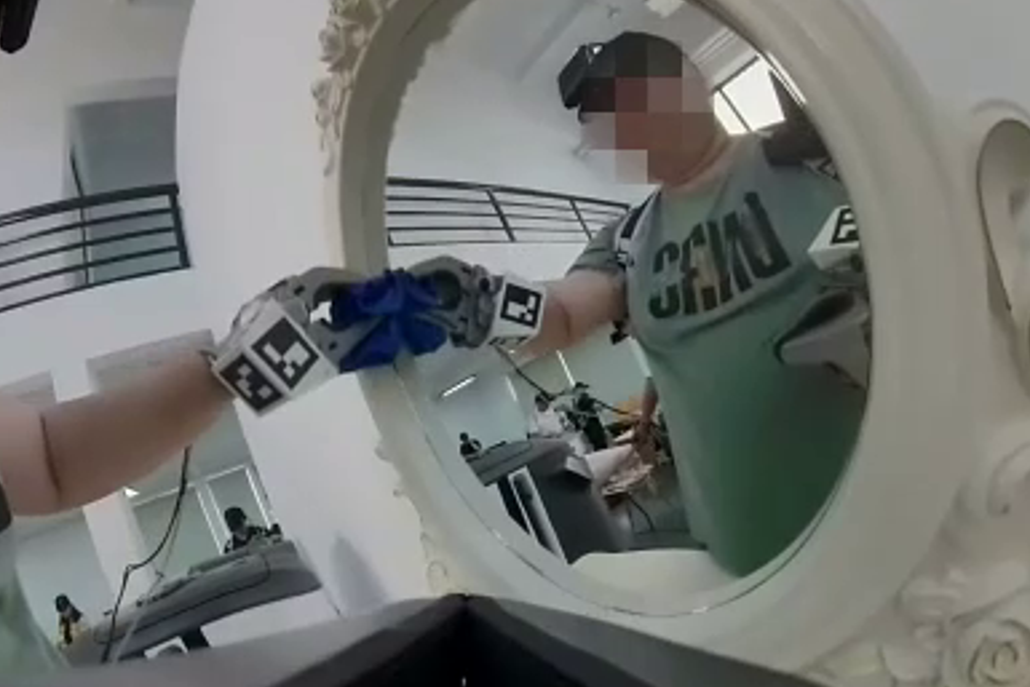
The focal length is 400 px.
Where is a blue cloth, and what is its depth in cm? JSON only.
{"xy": [399, 303], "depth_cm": 44.3}
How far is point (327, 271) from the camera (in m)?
0.41
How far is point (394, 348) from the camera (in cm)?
46.3
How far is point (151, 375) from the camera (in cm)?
35.1
